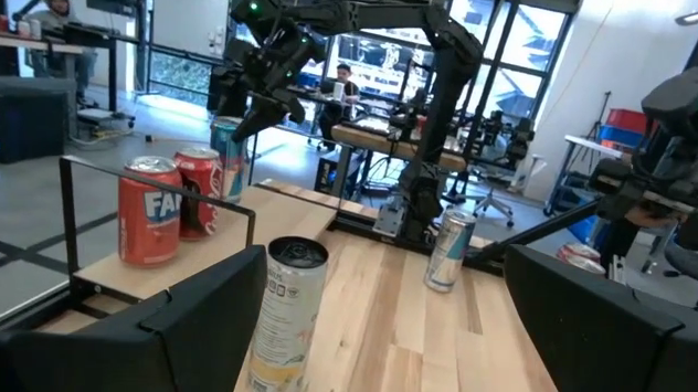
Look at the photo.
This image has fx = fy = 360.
**Question:** How far is point (x=687, y=289) from point (x=150, y=59)?
a. 3.94 m
b. 6.50 m
**Answer:** b

**Question:** How far is point (x=634, y=54) from point (x=159, y=48)?
a. 11.56 m
b. 1.48 m
c. 2.94 m
d. 5.83 m
**Answer:** d

**Question:** How far is point (x=634, y=230) from point (x=122, y=51)?
a. 7.97 m
b. 13.00 m
c. 4.89 m
**Answer:** c

**Question:** Of point (x=159, y=48) and point (x=56, y=172), which has the smaller depth?
a. point (x=56, y=172)
b. point (x=159, y=48)
**Answer:** a

**Question:** Tell me how far into the scene point (x=122, y=51) sits, measured from the camera.
a. 41.14 m
b. 8.76 m
c. 4.04 m
d. 18.98 m
**Answer:** c

**Question:** Need to know if point (x=634, y=54) is further from the camera than point (x=634, y=230).
a. No
b. Yes
**Answer:** b

**Question:** how far away is point (x=687, y=289) from the camera in this shot
a. 3.20 m
b. 1.89 m
**Answer:** a

**Question:** Find the distance between point (x=150, y=59) and the camera.
a. 9.02 m
b. 4.74 m
**Answer:** b

